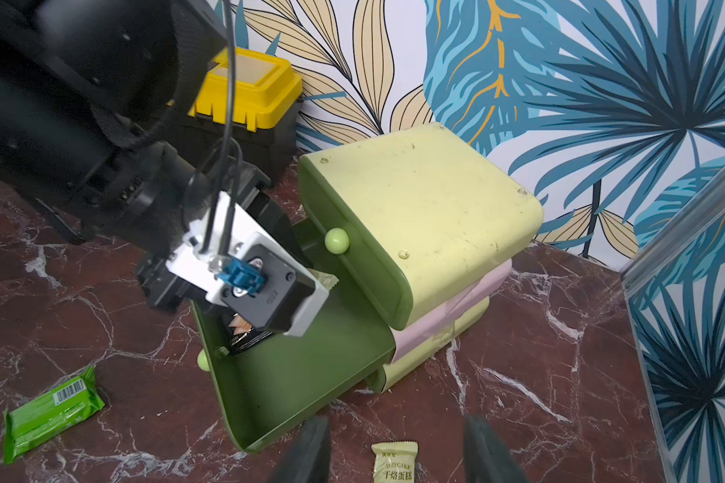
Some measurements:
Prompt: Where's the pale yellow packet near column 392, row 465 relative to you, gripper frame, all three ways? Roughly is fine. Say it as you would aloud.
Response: Left: one centimetre, then down: twenty-six centimetres, then forward: fifteen centimetres

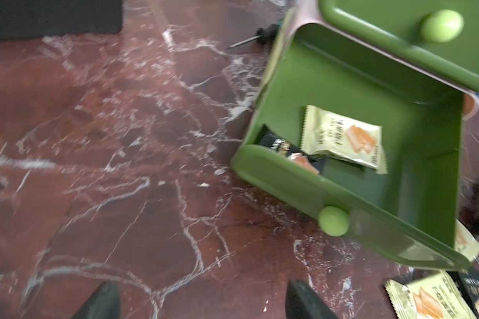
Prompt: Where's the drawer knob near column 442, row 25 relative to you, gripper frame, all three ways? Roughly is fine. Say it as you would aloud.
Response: Right: nineteen centimetres, then up: seven centimetres, then forward: sixteen centimetres

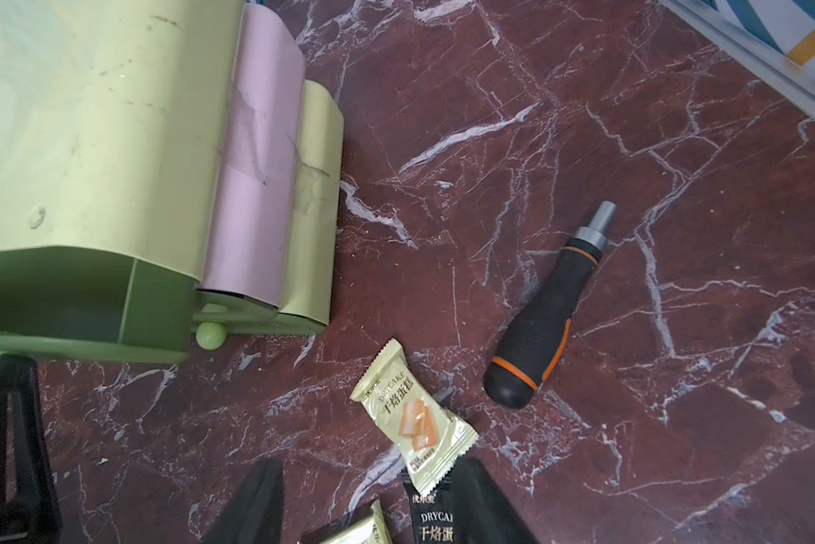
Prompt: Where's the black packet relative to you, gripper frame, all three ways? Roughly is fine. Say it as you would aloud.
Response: Right: four centimetres, then down: eighteen centimetres, then forward: ten centimetres

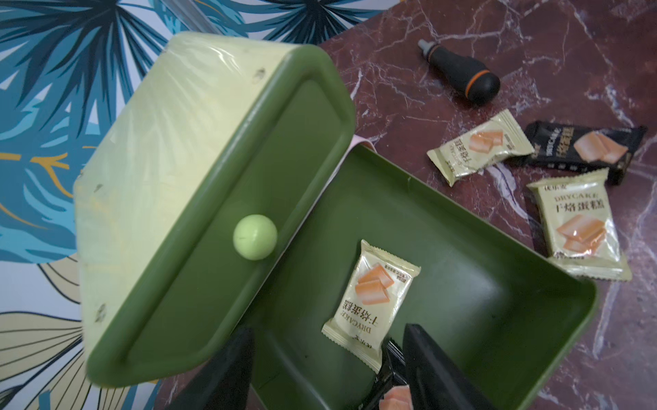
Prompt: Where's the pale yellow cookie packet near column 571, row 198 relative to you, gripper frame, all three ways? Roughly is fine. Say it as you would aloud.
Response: Right: twenty-two centimetres, then up: zero centimetres, then forward: twelve centimetres

